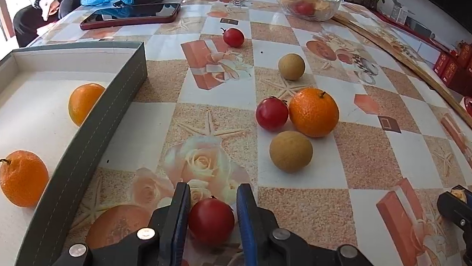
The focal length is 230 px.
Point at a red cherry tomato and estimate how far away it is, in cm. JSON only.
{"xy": [270, 114], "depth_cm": 15.1}
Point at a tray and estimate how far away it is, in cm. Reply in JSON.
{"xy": [17, 107], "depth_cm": 17.2}
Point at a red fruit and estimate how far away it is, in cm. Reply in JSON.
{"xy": [233, 37], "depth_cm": 23.3}
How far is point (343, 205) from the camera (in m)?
0.123
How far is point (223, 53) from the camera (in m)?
0.234
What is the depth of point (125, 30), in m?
0.284
